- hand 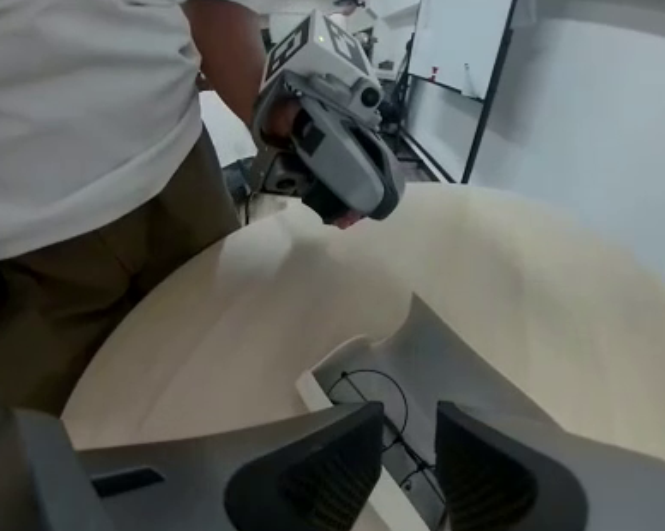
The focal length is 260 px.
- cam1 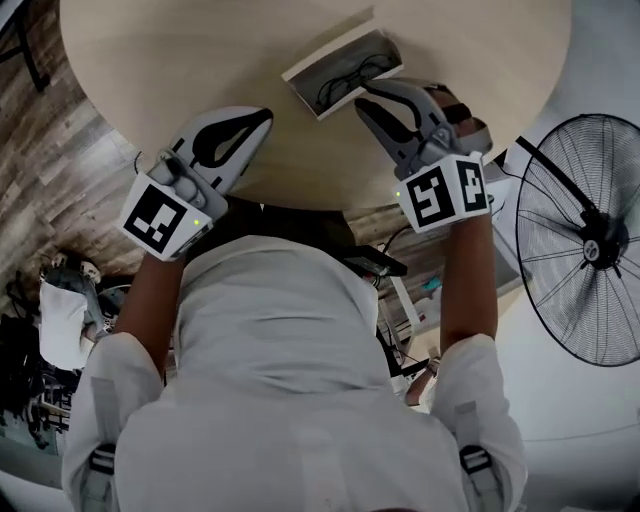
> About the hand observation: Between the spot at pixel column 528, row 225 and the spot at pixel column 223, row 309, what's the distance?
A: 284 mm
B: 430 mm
B
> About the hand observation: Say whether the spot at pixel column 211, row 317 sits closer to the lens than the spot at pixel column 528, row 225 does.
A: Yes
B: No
A
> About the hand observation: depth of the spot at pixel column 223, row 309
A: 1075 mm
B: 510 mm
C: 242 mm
C
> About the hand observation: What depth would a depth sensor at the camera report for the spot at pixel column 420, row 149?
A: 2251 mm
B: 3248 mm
A
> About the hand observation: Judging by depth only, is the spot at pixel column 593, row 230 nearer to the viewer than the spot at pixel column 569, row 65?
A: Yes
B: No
A
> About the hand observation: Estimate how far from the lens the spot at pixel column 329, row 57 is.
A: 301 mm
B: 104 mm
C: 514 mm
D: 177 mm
D
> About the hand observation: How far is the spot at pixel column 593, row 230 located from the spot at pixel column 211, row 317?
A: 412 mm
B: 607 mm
B
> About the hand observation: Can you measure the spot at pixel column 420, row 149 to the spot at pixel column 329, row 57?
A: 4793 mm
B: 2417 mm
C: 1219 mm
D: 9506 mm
B
